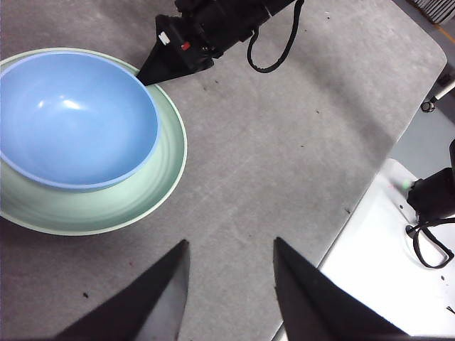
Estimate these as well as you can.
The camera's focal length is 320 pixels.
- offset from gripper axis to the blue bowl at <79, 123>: Left 6.0 in; up 0.1 in.
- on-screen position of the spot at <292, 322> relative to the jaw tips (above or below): Below.
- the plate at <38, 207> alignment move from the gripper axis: Left 6.4 in; down 2.1 in.
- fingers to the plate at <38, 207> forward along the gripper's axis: 5.5 in.
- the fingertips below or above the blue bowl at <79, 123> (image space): Below.
